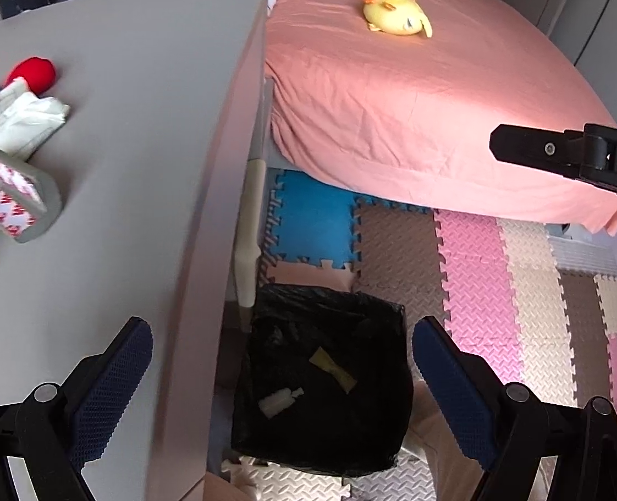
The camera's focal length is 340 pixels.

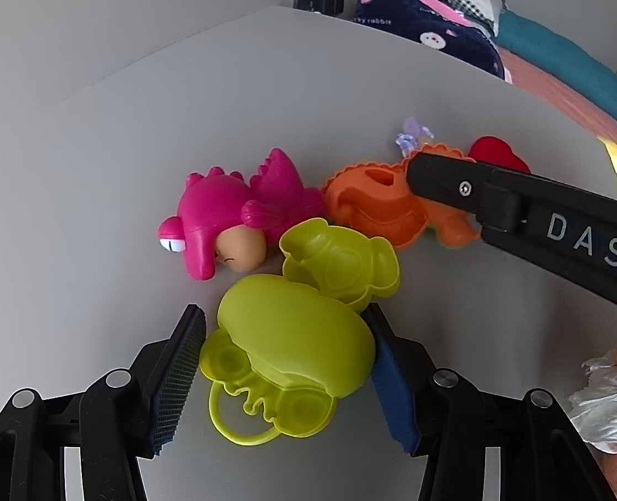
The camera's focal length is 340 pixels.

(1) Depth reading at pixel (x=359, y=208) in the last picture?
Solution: 15.0 cm
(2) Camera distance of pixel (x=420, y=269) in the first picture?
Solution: 101.5 cm
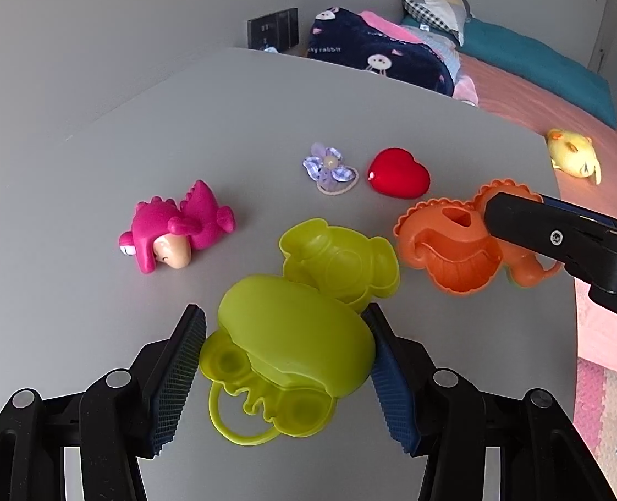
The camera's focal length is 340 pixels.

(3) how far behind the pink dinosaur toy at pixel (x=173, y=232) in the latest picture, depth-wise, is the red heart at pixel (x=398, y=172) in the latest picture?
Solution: 6.9 cm
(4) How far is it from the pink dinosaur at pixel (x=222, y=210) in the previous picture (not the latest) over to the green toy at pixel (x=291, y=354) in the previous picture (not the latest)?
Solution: 5.4 cm
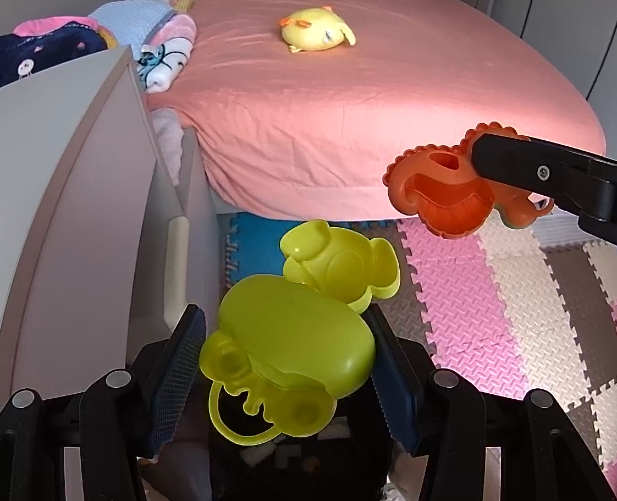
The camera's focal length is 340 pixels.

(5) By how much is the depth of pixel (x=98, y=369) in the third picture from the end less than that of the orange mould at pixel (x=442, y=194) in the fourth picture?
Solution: 3.1 cm
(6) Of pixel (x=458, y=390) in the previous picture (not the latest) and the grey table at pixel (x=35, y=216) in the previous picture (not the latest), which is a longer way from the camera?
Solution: the grey table at pixel (x=35, y=216) in the previous picture (not the latest)
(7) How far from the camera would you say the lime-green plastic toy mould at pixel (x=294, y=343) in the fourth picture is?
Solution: 9.3 cm
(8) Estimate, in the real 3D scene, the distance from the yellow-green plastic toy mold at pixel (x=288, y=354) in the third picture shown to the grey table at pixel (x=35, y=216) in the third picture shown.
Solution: 25.3 cm
